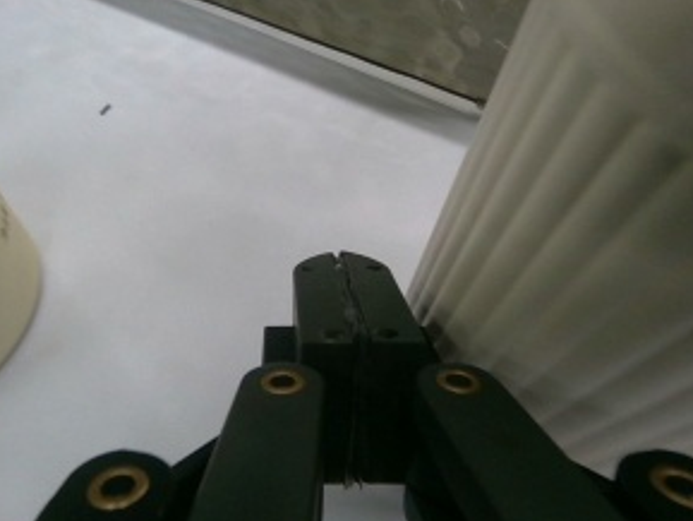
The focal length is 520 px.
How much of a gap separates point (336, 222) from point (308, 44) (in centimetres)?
8.9

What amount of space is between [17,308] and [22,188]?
0.055 metres

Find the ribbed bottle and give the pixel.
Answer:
(624, 241)

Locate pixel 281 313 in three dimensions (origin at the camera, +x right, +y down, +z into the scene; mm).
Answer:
(-19, 16, 153)

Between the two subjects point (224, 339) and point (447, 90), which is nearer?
point (224, 339)

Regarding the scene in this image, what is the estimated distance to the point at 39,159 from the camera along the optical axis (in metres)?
0.175

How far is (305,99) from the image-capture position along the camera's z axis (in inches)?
7.96

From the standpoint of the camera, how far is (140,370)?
139 millimetres

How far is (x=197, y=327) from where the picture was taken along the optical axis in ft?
0.486

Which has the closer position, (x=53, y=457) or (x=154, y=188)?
(x=53, y=457)

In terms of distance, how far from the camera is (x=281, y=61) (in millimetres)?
214

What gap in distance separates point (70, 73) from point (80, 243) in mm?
85

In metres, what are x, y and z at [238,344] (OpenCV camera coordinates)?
(-0.031, 0.024, 0.146)

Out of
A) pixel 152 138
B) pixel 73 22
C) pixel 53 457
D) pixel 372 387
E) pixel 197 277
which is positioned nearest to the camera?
pixel 372 387

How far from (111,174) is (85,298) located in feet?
0.162

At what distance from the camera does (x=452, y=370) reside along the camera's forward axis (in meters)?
0.074

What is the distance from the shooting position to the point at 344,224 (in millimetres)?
173

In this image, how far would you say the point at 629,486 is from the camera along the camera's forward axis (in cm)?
6.0
